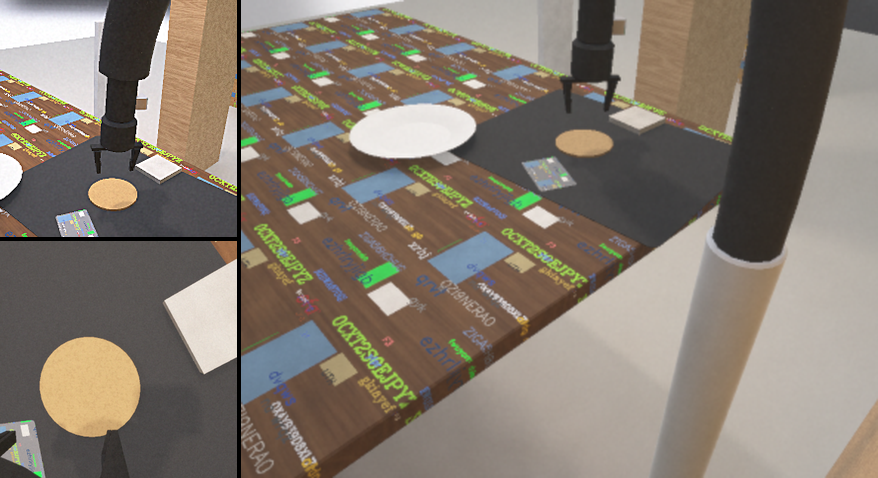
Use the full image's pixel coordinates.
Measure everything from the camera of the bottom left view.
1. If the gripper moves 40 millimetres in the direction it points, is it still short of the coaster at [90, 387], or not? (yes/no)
yes
